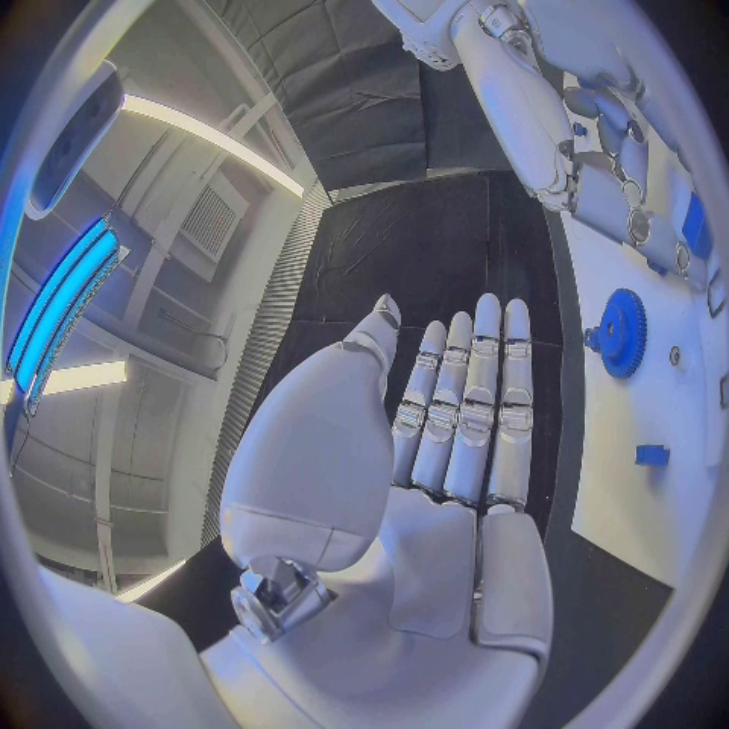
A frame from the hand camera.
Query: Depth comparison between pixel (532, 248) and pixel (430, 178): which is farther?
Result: Pixel (430, 178)
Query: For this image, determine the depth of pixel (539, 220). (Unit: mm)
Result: About 564 millimetres
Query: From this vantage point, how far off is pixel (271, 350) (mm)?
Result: About 1260 millimetres
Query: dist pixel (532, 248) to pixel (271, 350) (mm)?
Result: About 1437 millimetres
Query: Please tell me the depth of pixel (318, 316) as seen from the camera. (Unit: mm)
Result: About 1094 millimetres
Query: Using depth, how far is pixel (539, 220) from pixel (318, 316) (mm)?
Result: About 1108 millimetres
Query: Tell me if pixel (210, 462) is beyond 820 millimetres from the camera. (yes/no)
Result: Yes
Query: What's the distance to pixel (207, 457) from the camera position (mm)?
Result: About 1246 millimetres
